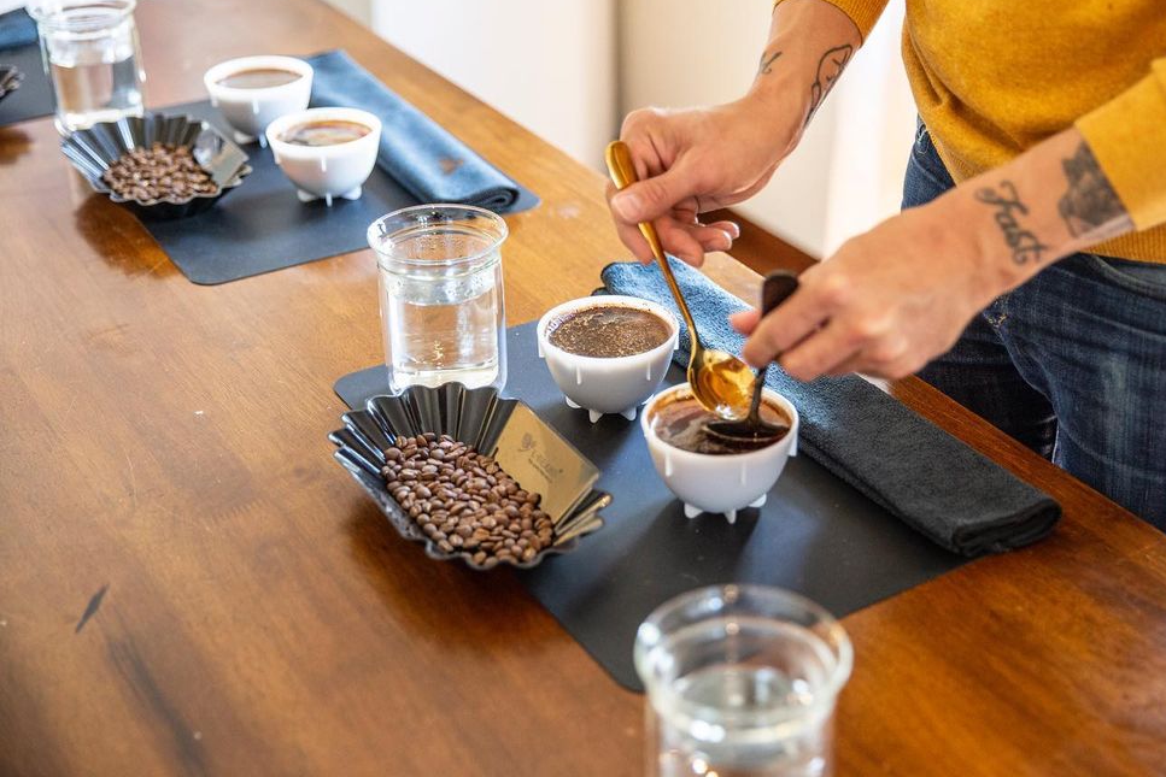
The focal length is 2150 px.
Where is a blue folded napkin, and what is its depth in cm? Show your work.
Position in the image: (872, 436)
Edge pixels: (609, 265), (1031, 542)
Apparent span = √((1031 - 609)² + (542 - 265)²) = 505 px
Actual span ≈ 30.4 cm
Distance = focal length · actual span / apparent span = 2150 · 30.4 / 505 = 129.4 cm
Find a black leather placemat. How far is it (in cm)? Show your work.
Position in the image: (704, 547)
Edge pixels: (335, 390), (960, 563)
Apparent span = √((960 - 335)² + (563 - 390)²) = 649 px
Actual span ≈ 37.2 cm
Distance = focal length · actual span / apparent span = 2150 · 37.2 / 649 = 123.2 cm
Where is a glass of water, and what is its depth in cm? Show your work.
Position in the image: (441, 295)
Edge pixels: (432, 205), (451, 381)
Apparent span = √((451 - 432)² + (381 - 205)²) = 177 px
Actual span ≈ 11.4 cm
Distance = focal length · actual span / apparent span = 2150 · 11.4 / 177 = 138.5 cm
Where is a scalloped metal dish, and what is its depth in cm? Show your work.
Position in the image: (491, 440)
Edge pixels: (343, 417), (608, 495)
Apparent span = √((608 - 343)² + (495 - 417)²) = 276 px
Actual span ≈ 16.6 cm
Distance = focal length · actual span / apparent span = 2150 · 16.6 / 276 = 129.3 cm
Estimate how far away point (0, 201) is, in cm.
169.2
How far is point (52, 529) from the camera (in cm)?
126.0
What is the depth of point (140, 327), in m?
1.480
